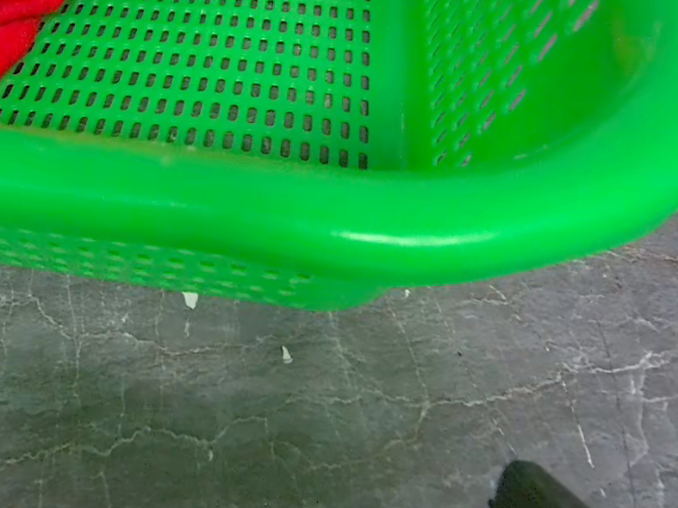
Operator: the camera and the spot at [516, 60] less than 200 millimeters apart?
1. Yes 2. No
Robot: 1
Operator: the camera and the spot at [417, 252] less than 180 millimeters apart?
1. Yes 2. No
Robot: 1
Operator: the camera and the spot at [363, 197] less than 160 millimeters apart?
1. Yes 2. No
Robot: 1
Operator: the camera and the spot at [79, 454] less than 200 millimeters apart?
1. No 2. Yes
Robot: 2
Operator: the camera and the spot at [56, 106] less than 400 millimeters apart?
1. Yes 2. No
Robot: 1
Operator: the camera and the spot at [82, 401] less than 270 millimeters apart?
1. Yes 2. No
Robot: 1
